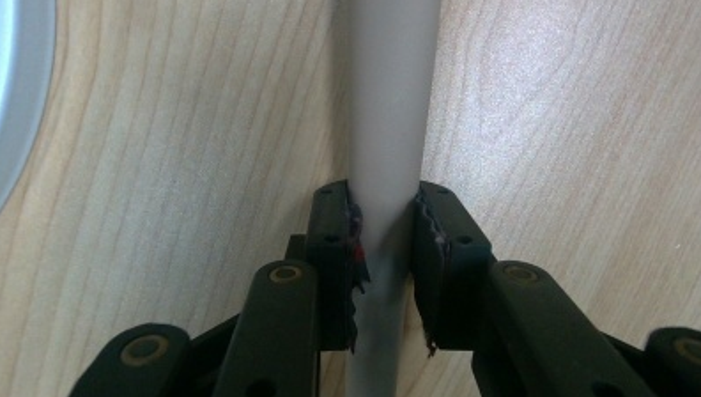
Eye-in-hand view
How long would a straight line from the point at 638,275 to the handle at pixel 383,96 be?
(A) 15.5 cm
(B) 25.2 cm
(C) 5.8 cm
(D) 9.5 cm

D

How long would a straight line from the point at 184,192 to the point at 146,29 be?
(A) 4.6 cm
(B) 9.7 cm

A

How long would a straight line from the point at 507,101 to the point at 475,280 be?
(A) 19.7 cm
(B) 5.7 cm
(C) 10.6 cm
(D) 3.1 cm

B

